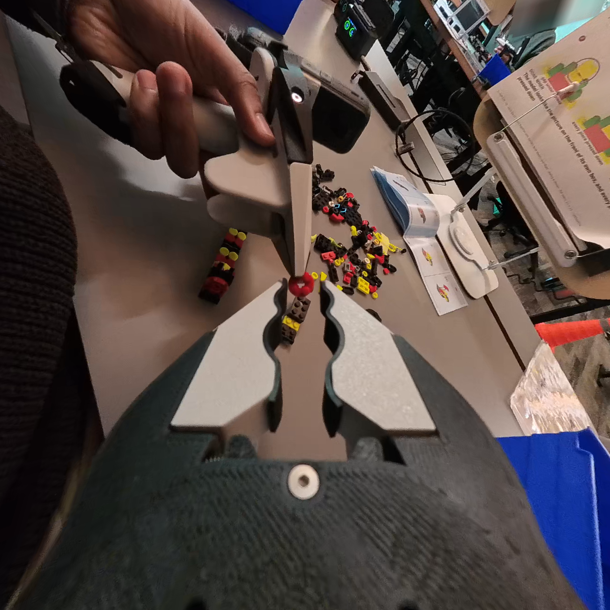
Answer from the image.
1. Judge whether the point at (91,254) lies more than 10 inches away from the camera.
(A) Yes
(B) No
B
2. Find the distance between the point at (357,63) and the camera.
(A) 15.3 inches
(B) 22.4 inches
B
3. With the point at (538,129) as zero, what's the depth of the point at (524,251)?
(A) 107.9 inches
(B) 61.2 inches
A
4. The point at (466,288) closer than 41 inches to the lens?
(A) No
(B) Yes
B
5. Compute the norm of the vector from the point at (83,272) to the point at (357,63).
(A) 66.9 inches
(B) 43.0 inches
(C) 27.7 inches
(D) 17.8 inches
C
